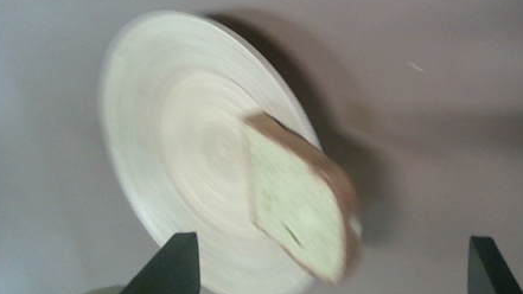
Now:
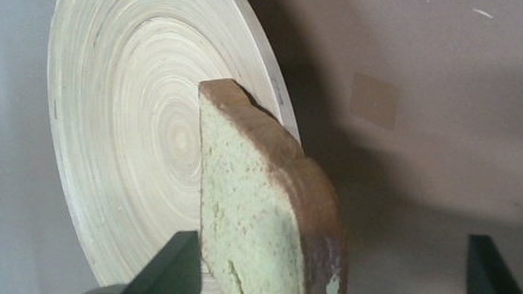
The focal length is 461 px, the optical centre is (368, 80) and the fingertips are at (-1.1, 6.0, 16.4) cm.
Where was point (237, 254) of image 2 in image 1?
[291, 220]
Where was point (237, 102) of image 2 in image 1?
[276, 130]
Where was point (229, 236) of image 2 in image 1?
[282, 210]
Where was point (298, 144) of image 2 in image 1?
[321, 151]
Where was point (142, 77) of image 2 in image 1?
[185, 111]
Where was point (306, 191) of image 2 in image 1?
[337, 180]
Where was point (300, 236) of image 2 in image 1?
[338, 205]
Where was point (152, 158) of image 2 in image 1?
[198, 165]
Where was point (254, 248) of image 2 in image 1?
[306, 215]
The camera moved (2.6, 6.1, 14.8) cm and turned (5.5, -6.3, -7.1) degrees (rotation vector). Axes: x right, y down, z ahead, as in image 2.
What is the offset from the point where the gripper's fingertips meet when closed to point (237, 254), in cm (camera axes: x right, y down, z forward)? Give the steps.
Match in image 1: (291, 220)
Lens distortion: small
Corrected for the turn = (291, 220) rotated by (-5.5, 6.3, 7.1) degrees = (321, 260)
Parallax in x = 321 - 237 = 84 px
Pixels from centre = 321 - 368 = -47 px
Depth = (focal length × move right - pixels from centre × move ahead) / parallax = (461 × 2.6 - (-47) × 14.8) / 84 = (1198.6 - (-695.6)) / 84 = 1894.2 / 84 = 22.6 cm
Right of the camera = (x - centre x) × depth / focal length = (237 - 368) × 22.6 / 461 = -6.4 cm
Down from the camera = (y - centre y) × depth / focal length = (254 - 80) × 22.6 / 461 = 8.5 cm
Offset = (right, down, depth) - fingertips = (-6.4, 8.5, 22.6) - (-1.1, 6.0, 16.4) = (-5.3, 2.5, 6.2) cm
Between the fingers? no
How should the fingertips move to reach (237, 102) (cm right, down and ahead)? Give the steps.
Match in image 1: (276, 130)
Lens distortion: small
Corrected for the turn = (276, 130) rotated by (-5.5, 6.3, 7.1) degrees = (319, 165)
Parallax in x = 319 - 237 = 82 px
Pixels from centre = 319 - 368 = -49 px
Depth = (focal length × move right - pixels from centre × move ahead) / parallax = (461 × 2.6 - (-49) × 14.8) / 82 = (1198.6 - (-725.2)) / 82 = 1923.8 / 82 = 23.5 cm
Right of the camera = (x - centre x) × depth / focal length = (237 - 368) × 23.5 / 461 = -6.7 cm
Down from the camera = (y - centre y) × depth / focal length = (102 - 80) × 23.5 / 461 = 1.1 cm
Offset = (right, down, depth) - fingertips = (-6.7, 1.1, 23.5) - (-1.1, 6.0, 16.4) = (-5.6, -4.9, 7.1) cm
Between the fingers? no
